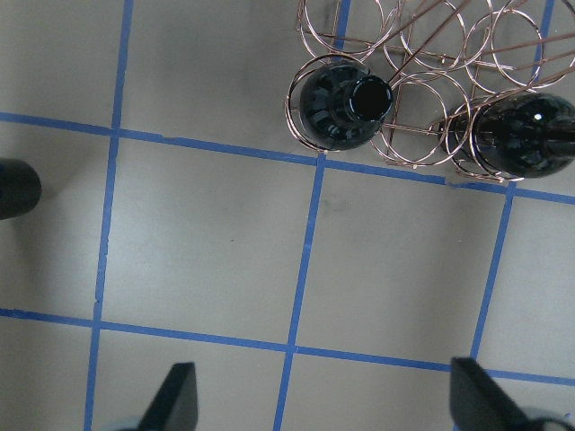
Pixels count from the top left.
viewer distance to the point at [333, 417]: 547 millimetres.
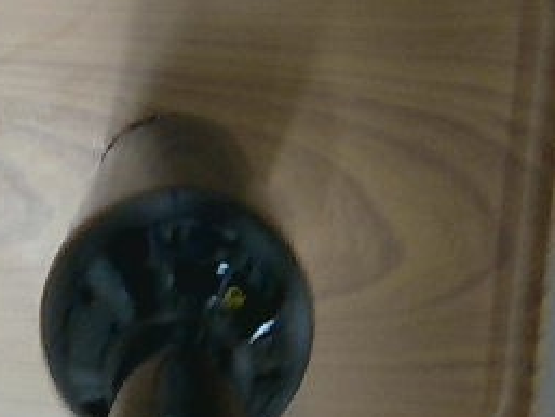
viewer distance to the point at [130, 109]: 403 millimetres.
